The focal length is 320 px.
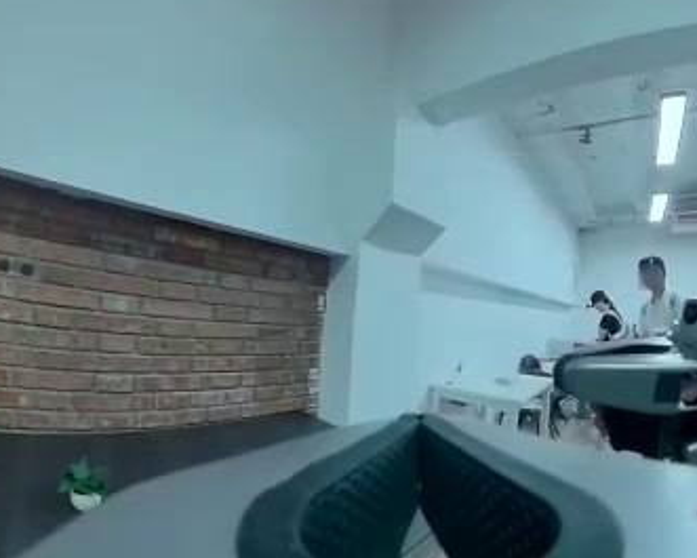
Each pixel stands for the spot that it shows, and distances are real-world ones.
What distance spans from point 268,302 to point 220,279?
0.206 metres

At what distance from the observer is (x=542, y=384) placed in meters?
1.818

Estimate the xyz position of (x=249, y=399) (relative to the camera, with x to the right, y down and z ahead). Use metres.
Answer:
(-0.373, 0.442, 1.155)

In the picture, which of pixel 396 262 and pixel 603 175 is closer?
pixel 396 262

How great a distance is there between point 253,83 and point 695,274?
19.378ft

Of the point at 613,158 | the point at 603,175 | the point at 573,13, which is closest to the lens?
the point at 573,13

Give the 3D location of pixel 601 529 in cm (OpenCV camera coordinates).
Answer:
(4.4, 4.9, 3.9)

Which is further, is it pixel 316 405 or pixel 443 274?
pixel 443 274

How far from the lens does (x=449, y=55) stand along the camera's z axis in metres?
1.174

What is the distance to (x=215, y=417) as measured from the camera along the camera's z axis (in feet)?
3.504

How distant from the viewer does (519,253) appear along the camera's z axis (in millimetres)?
2568

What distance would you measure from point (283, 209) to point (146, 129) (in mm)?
499

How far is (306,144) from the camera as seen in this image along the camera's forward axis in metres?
1.163

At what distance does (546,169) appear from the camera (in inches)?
123.92

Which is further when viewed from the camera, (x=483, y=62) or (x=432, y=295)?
(x=432, y=295)

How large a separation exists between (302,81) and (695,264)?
574.8 cm

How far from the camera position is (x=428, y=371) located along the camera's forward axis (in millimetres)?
1882

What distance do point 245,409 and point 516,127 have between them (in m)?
3.077

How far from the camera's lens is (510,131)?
8.583 feet

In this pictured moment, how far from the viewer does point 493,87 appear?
3.553ft

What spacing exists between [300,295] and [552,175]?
3.565 meters

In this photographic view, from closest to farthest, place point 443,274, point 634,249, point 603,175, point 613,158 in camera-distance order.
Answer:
point 443,274 → point 613,158 → point 603,175 → point 634,249

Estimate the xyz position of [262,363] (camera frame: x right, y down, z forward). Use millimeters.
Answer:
(-329, 317, 1199)
